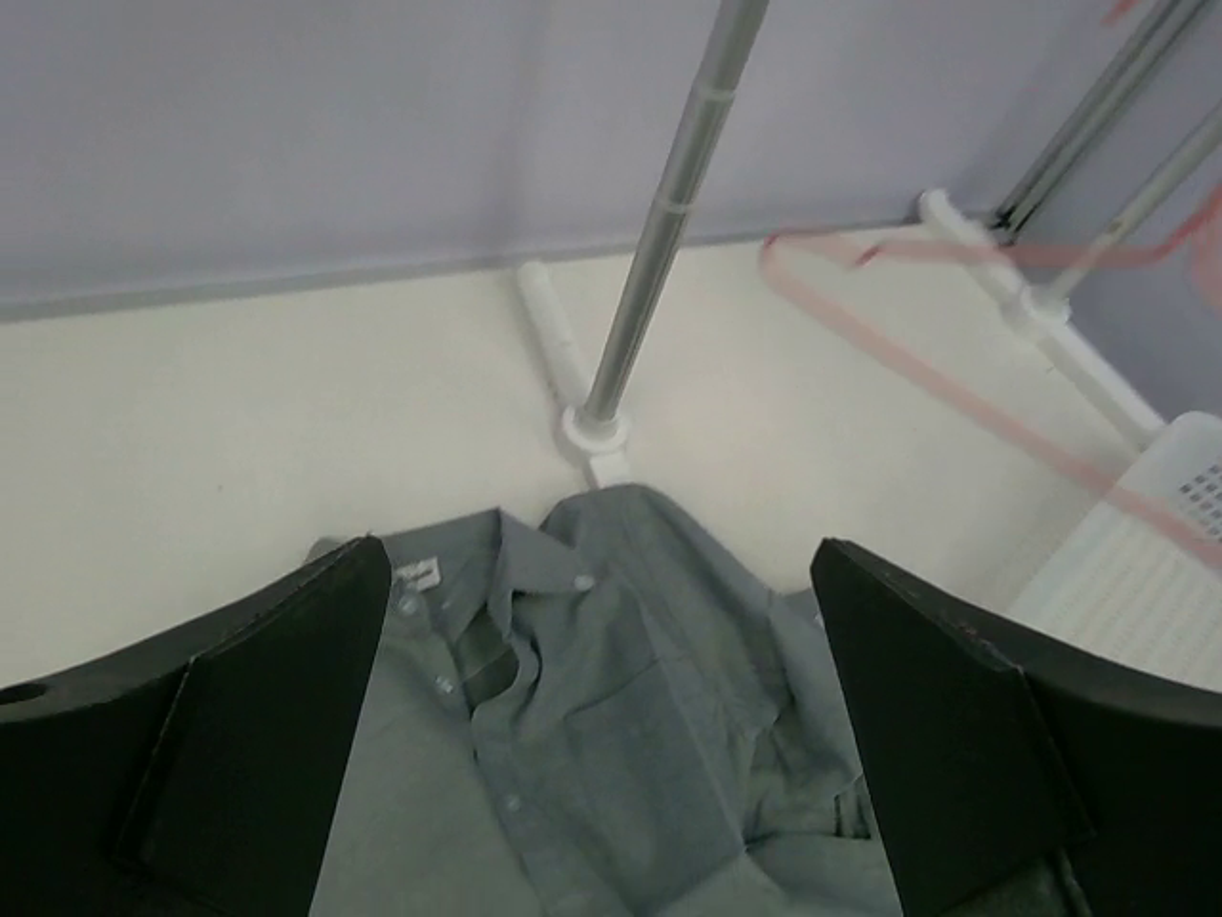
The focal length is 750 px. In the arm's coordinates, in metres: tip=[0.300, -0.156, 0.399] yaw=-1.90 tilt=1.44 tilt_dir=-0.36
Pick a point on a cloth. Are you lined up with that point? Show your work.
Cloth: at (604, 726)
Spot straight below the gripper: (507, 809)
Error right in the image ≈ 0.059 m
Error up in the image ≈ 0.053 m
Image right, in the arm's axes = (cos(yaw), sin(yaw)) = (cos(-1.90), sin(-1.90)) = (-0.323, -0.946)
Image up, in the arm's axes = (-sin(yaw), cos(yaw)) = (0.946, -0.323)
Move = error right × image right + error up × image up = 0.059 × (-0.323, -0.946) + 0.053 × (0.946, -0.323) = (0.031, -0.073) m
Goal = tip + move = (0.300, -0.156) + (0.031, -0.073) = (0.331, -0.229) m
Distance to move = √(0.031² + (-0.073)²) = 0.079 m
Lined up (within 0.02 m)? 0.079 ≥ 0.02, so no
